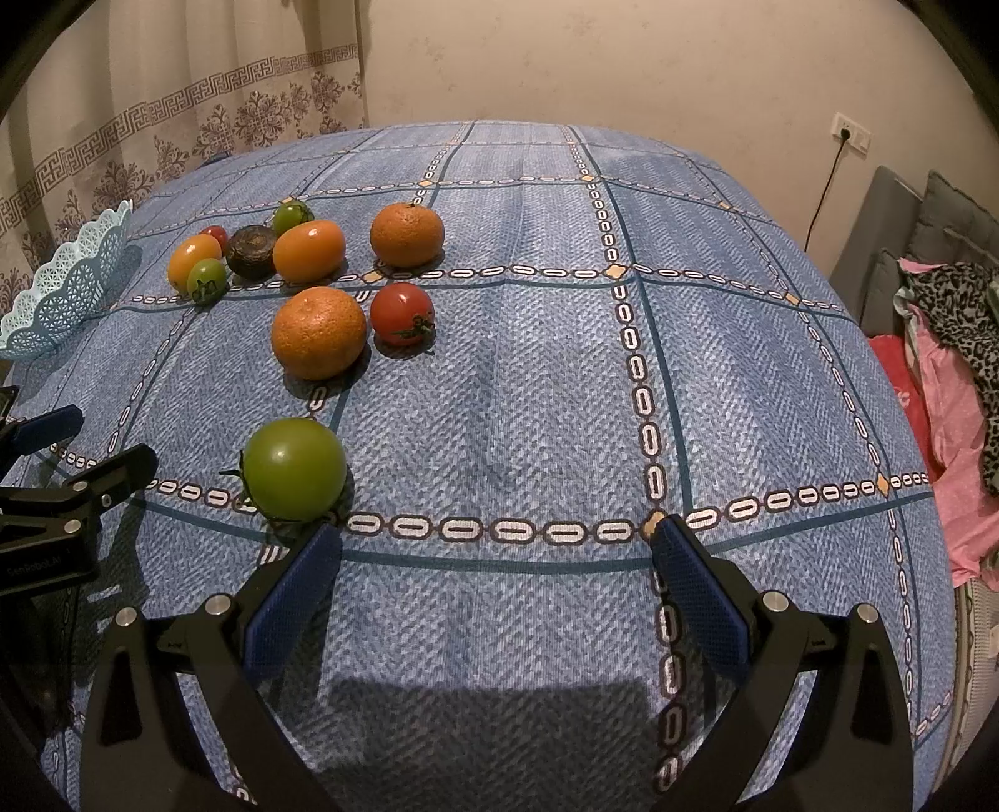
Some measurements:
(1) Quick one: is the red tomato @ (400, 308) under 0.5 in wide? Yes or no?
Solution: no
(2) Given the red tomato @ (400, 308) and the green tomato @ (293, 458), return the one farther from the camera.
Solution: the red tomato
